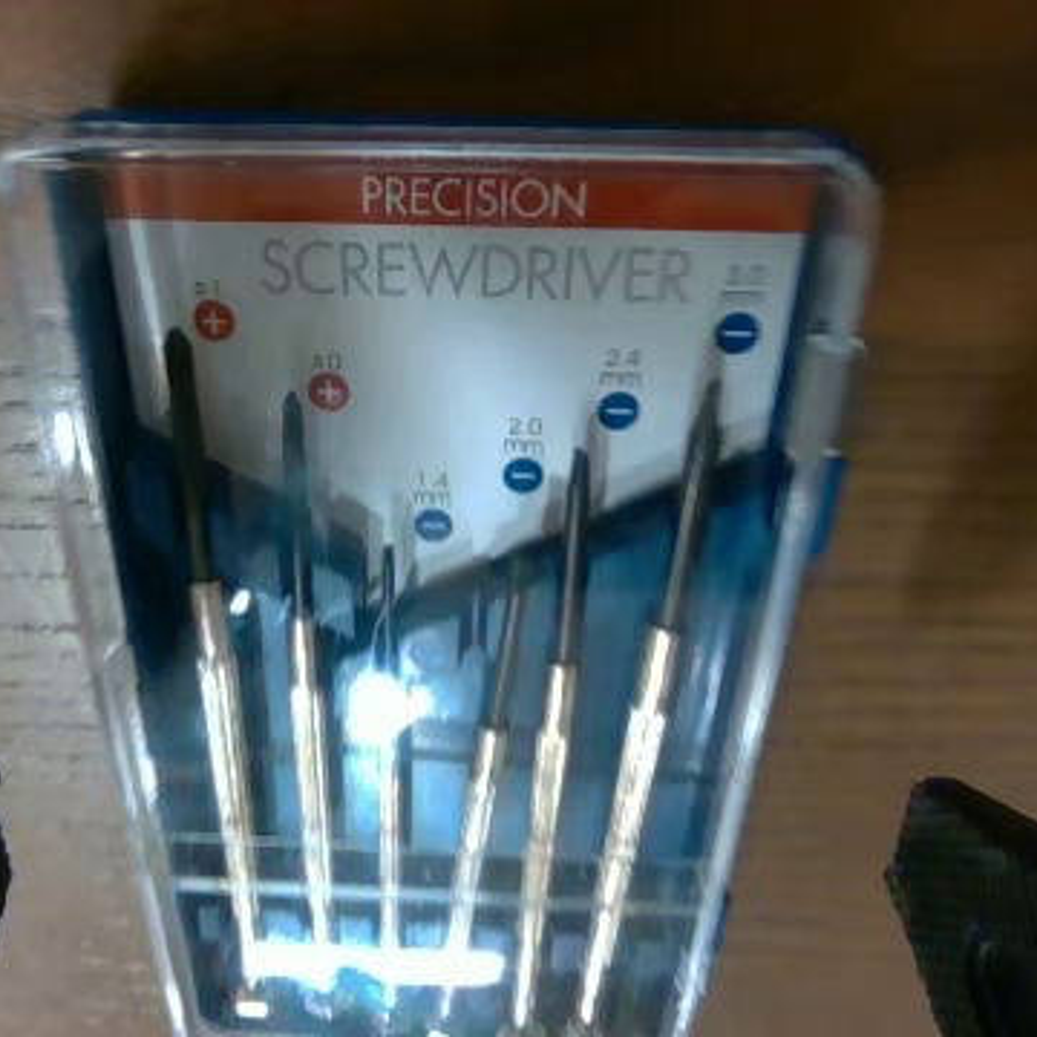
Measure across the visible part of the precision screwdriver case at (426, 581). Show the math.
Actual size: about 8.3 cm
Edges: (71, 572), (800, 591)
Apparent size = sqrt((800 - 71)^2 + (591 - 572)^2) = 729 px
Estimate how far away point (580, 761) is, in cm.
11.3
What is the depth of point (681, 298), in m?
0.09
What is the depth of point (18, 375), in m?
0.10
